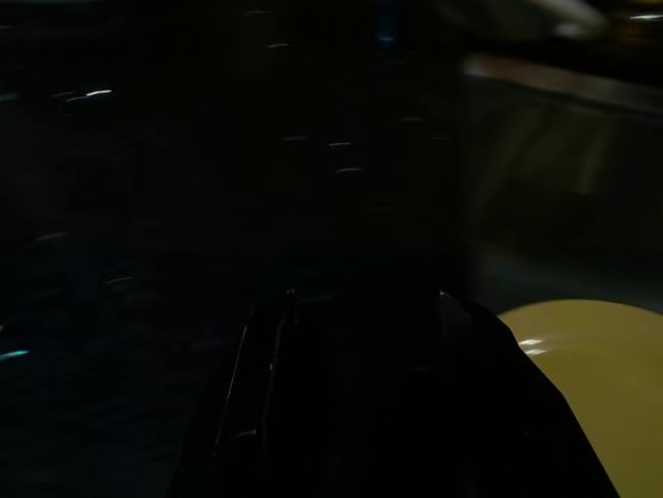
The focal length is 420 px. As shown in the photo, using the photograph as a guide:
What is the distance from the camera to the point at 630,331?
0.248 meters

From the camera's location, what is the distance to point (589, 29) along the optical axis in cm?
36.5

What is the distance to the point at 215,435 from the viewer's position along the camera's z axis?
0.064 meters

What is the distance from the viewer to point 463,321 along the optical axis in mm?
87

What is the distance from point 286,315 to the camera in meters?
0.084

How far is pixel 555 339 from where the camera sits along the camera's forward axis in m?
0.249

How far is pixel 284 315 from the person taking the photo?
0.276 ft
